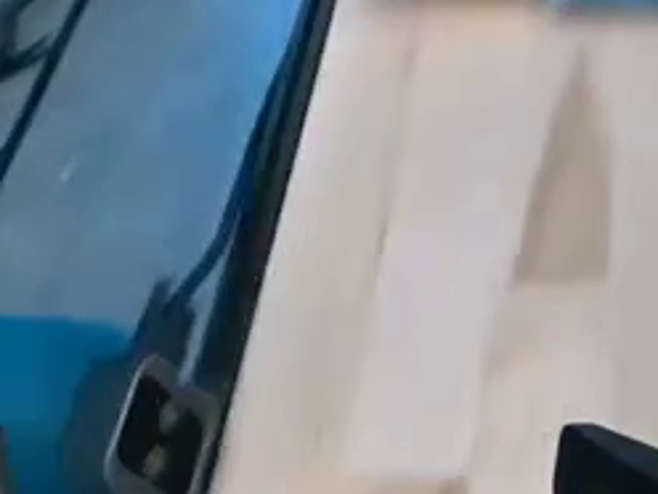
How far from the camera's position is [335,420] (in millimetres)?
302

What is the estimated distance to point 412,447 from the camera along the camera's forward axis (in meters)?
0.284

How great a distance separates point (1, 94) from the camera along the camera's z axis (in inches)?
98.96

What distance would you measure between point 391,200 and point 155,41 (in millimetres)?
2039

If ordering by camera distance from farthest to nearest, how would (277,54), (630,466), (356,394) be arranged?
(277,54)
(356,394)
(630,466)

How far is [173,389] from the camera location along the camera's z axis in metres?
0.294

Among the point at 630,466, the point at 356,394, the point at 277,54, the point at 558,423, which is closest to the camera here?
the point at 630,466

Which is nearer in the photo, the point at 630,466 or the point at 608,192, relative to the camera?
the point at 630,466

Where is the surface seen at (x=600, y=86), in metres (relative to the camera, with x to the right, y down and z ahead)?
(0.101, -0.060, 0.347)

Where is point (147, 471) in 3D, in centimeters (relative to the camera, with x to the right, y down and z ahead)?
(-6.0, 7.4, 27.6)

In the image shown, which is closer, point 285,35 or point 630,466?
point 630,466

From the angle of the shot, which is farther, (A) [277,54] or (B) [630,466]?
(A) [277,54]

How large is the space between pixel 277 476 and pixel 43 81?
2349mm

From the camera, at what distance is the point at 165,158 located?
1932mm

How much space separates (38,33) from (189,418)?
2.617 meters

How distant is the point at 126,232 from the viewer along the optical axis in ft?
5.996

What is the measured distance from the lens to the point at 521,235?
32.0 centimetres

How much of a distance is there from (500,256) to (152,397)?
13.3cm

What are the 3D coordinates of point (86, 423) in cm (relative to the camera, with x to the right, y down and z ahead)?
(-8.0, 5.8, 27.4)

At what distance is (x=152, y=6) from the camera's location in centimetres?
238.8

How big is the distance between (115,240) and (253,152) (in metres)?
1.479

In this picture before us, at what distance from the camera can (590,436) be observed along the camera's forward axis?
0.104 metres

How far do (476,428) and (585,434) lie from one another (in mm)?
179
